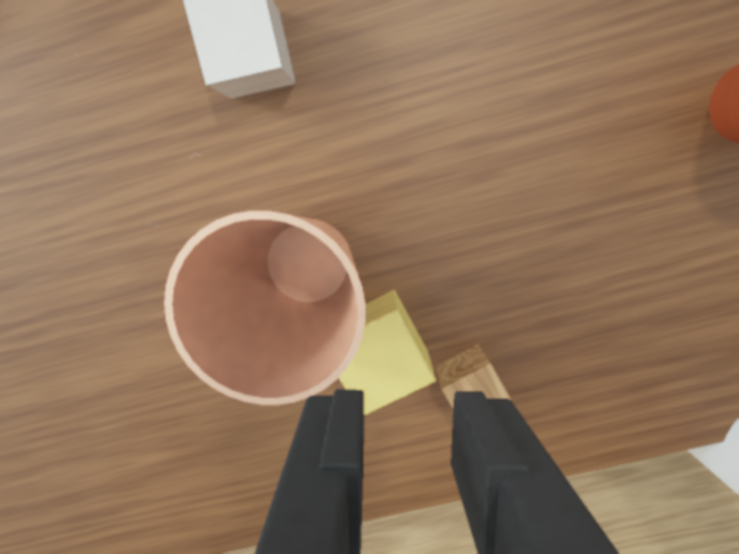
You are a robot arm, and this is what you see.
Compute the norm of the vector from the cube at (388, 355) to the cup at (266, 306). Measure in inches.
Roughly 3.1 inches
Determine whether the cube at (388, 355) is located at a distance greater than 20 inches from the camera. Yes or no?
No
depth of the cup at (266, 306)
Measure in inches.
Roughly 10.5 inches
